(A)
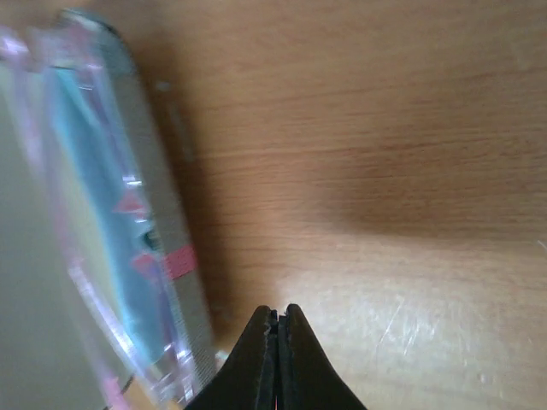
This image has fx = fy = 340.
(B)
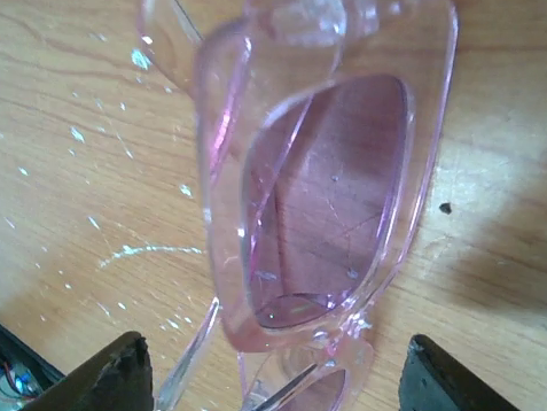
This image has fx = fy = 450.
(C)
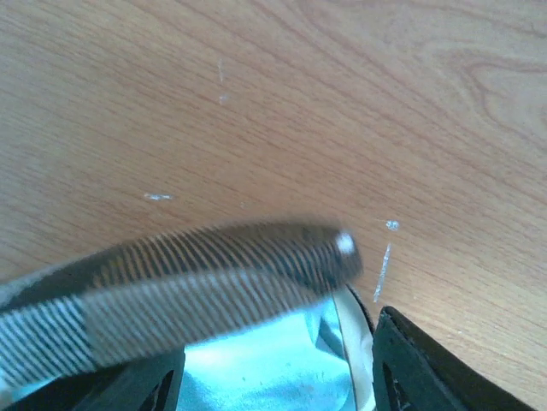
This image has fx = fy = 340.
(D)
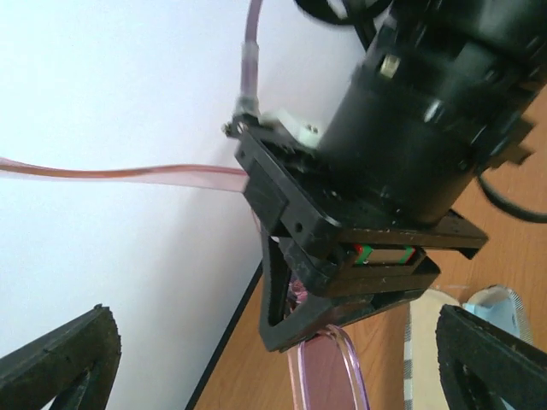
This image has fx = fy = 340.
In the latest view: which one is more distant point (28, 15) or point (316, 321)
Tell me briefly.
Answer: Looks like point (28, 15).
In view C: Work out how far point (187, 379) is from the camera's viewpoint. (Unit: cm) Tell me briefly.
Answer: Depth: 13.0 cm.
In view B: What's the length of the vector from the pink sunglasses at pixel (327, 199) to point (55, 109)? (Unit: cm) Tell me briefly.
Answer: Roughly 11.0 cm in a straight line.
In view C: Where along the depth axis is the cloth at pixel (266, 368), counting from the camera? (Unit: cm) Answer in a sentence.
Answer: That's 13.1 cm.
